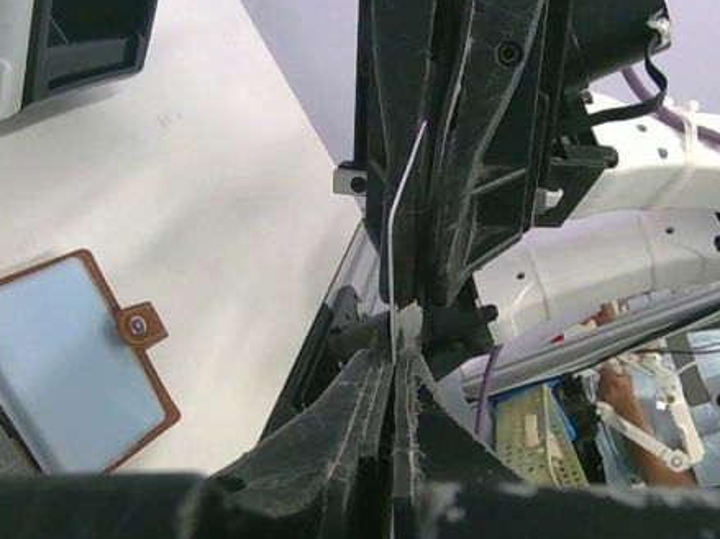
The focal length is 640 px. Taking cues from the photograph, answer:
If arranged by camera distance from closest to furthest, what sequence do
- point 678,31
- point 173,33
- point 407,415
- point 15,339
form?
point 407,415, point 15,339, point 173,33, point 678,31

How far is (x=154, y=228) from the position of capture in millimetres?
431

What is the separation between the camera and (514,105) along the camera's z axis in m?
0.21

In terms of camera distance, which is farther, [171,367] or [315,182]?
[315,182]

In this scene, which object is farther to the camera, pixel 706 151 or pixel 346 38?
pixel 346 38

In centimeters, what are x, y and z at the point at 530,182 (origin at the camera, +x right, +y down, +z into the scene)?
(5.9, -3.0, 21.7)

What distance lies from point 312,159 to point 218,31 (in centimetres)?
16.0

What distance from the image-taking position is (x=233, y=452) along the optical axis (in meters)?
0.41

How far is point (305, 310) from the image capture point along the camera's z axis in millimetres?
569

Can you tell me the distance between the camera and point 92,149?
408mm

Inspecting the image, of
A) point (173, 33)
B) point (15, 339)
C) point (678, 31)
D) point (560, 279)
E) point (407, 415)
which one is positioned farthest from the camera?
point (678, 31)

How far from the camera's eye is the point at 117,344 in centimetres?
34.7

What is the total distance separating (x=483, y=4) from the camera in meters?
0.18

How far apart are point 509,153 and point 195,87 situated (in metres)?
0.41

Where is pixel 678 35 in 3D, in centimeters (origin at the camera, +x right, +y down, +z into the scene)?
(35.4, -26.1, 69.0)

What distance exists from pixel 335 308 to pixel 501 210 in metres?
0.40

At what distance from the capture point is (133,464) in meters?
0.34

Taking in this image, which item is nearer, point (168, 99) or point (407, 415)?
point (407, 415)

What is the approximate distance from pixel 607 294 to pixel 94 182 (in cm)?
37.2

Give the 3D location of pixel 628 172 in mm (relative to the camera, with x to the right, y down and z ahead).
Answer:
(152, -55, 352)

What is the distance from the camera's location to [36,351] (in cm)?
30.6

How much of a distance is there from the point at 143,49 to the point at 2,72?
133mm

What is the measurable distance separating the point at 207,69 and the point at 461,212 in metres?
0.47
